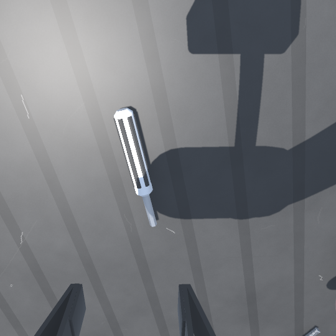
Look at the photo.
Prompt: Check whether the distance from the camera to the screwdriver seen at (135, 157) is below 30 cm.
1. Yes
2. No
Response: 1

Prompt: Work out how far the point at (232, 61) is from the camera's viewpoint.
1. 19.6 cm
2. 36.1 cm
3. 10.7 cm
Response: 1

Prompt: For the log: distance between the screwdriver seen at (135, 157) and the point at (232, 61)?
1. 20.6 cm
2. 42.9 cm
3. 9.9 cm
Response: 3

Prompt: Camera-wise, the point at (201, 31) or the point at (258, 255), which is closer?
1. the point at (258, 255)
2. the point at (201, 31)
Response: 2

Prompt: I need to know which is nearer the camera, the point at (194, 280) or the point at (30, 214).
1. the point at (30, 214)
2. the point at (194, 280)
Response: 1

